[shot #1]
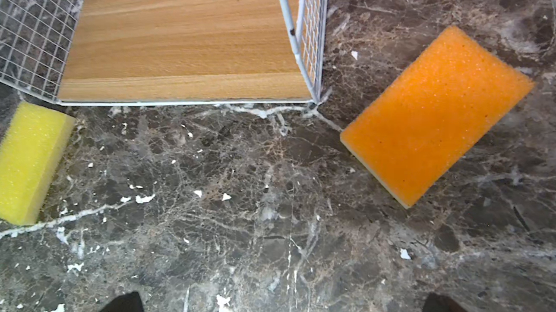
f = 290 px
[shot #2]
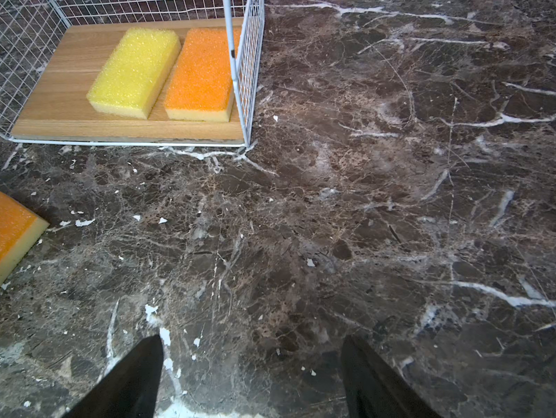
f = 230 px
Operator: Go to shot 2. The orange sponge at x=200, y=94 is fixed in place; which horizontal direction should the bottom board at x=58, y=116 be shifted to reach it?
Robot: right
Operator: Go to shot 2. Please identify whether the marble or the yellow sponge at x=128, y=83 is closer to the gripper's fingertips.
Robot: marble
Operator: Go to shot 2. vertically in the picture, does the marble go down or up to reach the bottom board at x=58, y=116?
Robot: up
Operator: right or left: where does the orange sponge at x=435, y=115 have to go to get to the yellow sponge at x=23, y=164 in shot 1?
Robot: left
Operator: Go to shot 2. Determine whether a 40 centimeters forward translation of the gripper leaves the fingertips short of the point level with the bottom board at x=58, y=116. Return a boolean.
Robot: False
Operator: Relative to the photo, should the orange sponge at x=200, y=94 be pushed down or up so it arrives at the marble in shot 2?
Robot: down
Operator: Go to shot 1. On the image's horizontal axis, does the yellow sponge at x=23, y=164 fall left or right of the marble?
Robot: left
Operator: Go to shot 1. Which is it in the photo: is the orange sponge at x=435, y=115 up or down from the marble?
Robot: up
